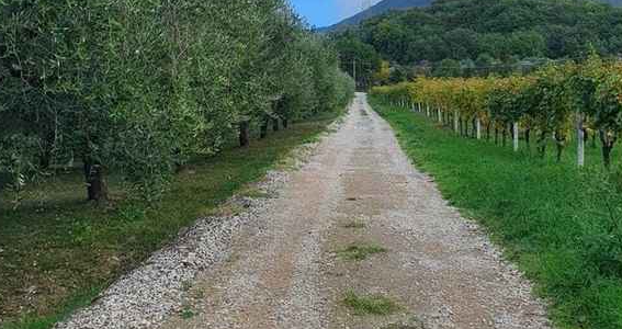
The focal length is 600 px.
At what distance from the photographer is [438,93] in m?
40.8

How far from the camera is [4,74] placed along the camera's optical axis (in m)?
7.94

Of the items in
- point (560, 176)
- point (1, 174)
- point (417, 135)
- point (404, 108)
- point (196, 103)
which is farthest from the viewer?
point (404, 108)

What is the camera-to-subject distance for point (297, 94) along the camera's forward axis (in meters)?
30.0

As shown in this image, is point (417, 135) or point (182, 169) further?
point (417, 135)

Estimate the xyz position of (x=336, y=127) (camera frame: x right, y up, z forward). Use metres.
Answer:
(1.68, 2.44, 39.87)

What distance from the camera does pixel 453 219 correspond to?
427 inches

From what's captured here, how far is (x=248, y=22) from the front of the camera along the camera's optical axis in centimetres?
1546

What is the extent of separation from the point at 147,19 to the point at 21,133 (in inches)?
119

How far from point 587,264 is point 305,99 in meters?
25.5

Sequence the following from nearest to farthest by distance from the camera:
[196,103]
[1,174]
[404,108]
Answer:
[196,103]
[1,174]
[404,108]

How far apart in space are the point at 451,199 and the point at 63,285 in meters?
7.72

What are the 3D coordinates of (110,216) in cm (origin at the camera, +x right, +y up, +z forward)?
(-454, -118, 1384)

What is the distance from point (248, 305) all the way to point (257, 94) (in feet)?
43.0

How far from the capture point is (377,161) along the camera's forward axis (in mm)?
20598

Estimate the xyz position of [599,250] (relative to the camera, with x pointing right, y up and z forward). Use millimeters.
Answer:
(3332, -995, 6837)

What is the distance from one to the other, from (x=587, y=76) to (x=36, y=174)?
41.6ft

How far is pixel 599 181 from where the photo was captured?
26.1 ft

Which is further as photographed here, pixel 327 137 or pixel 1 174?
pixel 327 137

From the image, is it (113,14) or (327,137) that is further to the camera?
(327,137)

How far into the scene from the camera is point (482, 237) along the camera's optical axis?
946 centimetres

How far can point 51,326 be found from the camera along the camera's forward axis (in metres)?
6.76

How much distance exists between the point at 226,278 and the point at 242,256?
1.06 metres
